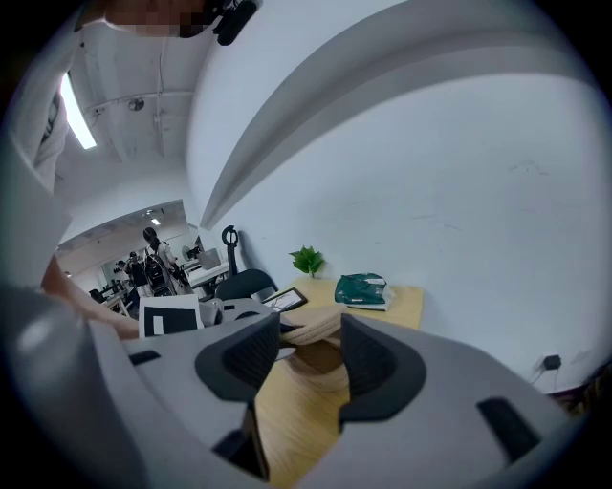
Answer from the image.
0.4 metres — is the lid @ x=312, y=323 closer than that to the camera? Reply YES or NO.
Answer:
YES
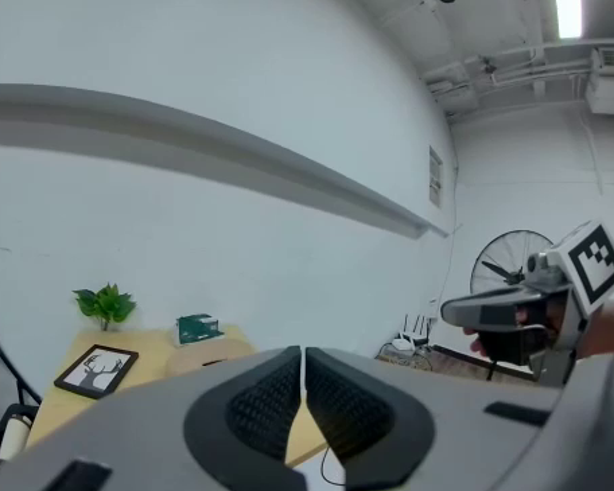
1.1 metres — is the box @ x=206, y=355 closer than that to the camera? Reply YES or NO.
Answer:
YES
